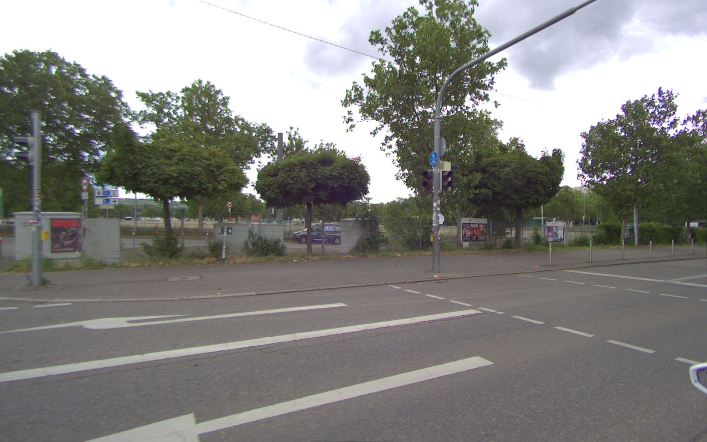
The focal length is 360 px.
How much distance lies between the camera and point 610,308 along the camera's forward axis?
6.60 metres

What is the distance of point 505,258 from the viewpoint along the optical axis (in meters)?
14.4

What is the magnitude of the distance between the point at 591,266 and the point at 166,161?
580 inches

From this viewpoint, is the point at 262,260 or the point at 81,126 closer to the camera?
the point at 262,260

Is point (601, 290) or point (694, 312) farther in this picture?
point (601, 290)

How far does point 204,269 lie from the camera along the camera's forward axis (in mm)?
9379

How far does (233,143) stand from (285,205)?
59.0 ft

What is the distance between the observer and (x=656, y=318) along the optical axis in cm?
589

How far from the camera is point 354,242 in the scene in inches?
590

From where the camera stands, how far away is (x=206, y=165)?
10.9 m

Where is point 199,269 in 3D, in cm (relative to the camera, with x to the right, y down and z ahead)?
(-405, 115, 937)

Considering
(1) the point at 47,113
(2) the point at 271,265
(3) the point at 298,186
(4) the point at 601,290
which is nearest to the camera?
(4) the point at 601,290

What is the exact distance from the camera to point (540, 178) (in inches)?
673

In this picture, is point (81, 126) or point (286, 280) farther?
point (81, 126)

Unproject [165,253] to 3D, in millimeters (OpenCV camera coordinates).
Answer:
(-5798, 870, 11029)

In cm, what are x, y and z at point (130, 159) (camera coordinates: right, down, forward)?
(-621, -169, 995)

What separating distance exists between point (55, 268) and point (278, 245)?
619cm

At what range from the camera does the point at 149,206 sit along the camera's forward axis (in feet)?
35.8

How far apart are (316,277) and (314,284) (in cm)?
70

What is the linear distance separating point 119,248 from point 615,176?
2871 cm

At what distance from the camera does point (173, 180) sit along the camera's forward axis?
996 centimetres

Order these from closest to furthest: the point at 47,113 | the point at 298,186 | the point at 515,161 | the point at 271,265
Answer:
the point at 271,265, the point at 298,186, the point at 515,161, the point at 47,113

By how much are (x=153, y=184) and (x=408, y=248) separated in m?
9.94
